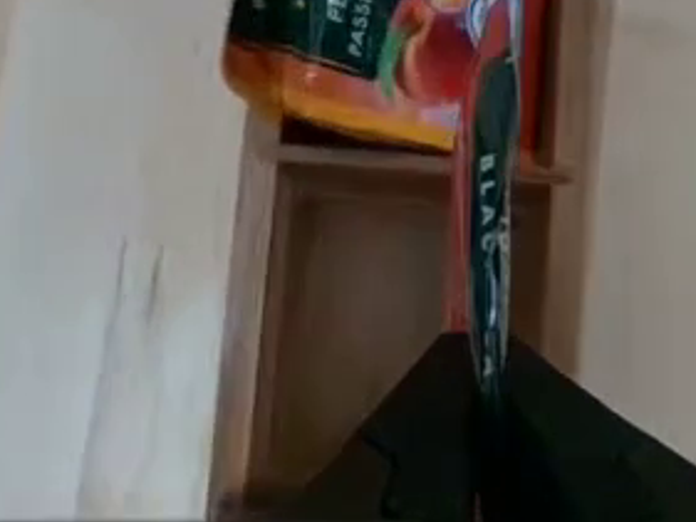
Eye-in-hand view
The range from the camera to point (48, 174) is 23.3 cm.
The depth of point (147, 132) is 23.3 cm.
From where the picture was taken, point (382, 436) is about 7.5 cm away.
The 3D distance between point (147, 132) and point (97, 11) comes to 4.0 cm.
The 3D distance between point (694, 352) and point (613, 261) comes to 3.4 cm.
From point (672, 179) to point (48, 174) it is 17.9 cm.
